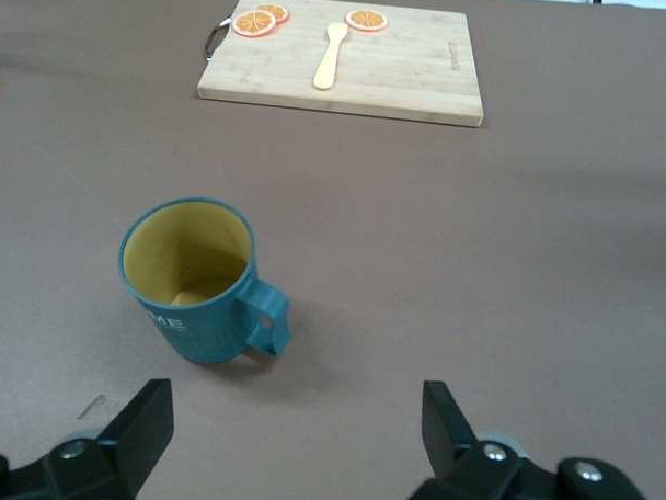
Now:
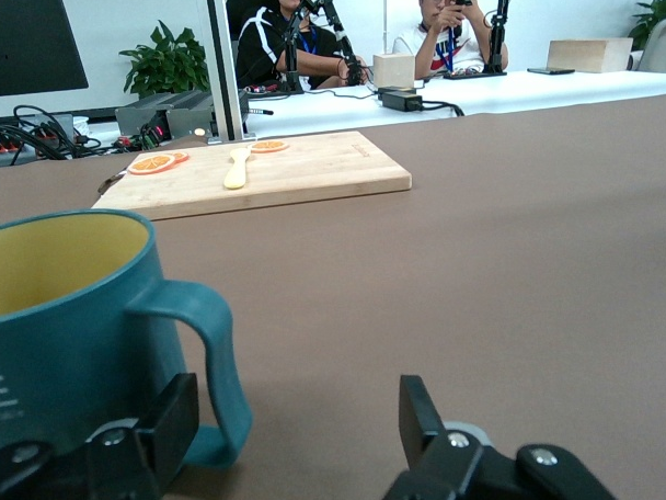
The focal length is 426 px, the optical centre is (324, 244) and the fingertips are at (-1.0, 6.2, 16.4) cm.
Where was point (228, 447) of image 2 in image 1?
[273, 350]
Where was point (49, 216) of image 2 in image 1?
[187, 200]
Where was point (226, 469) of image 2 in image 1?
[270, 356]
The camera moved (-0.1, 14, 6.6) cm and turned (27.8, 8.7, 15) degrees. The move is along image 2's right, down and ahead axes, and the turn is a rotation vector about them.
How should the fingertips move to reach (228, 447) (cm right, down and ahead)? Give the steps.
Same point in image 1: (273, 350)
Lens distortion: small
Without the rotation = (273, 350) rotated by (-27.8, -8.7, -15) degrees = (252, 656)
Disparity in y = 656 - 447 = 209 px
Pixels from centre = 656 - 244 = 412 px
Depth = (focal length * move down - pixels from centre * move ahead) / disparity = (426 * 14 - 412 * 6.6) / 209 = (5964 - 2719.2) / 209 = 3244.8 / 209 = 15.5 cm
Right of the camera = (x - centre x) * depth / focal length = (228 - 324) * 15.5 / 426 = -3.5 cm
Down from the camera = (y - centre y) * depth / focal length = (447 - 244) * 15.5 / 426 = 7.4 cm
Offset = (right, down, depth) - fingertips = (-3.5, 7.4, 15.5) - (-1.0, 6.2, 16.4) = (-2.5, 1.2, -0.9) cm
Between the fingers? maybe
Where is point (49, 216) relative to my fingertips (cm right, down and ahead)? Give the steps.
Same point in image 1: (187, 200)
Lens distortion: small
Without the rotation = (187, 200) rotated by (-27.8, -8.7, -15) degrees = (115, 473)
Disparity in y = 473 - 216 = 257 px
Pixels from centre = 473 - 244 = 229 px
Depth = (focal length * move down - pixels from centre * move ahead) / disparity = (426 * 14 - 229 * 6.6) / 257 = (5964 - 1511.4) / 257 = 4452.6 / 257 = 17.3 cm
Right of the camera = (x - centre x) * depth / focal length = (49 - 324) * 17.3 / 426 = -11.2 cm
Down from the camera = (y - centre y) * depth / focal length = (216 - 244) * 17.3 / 426 = -1.1 cm
Offset = (right, down, depth) - fingertips = (-11.2, -1.1, 17.3) - (-1.0, 6.2, 16.4) = (-10.2, -7.3, 0.9) cm
Between the fingers? no
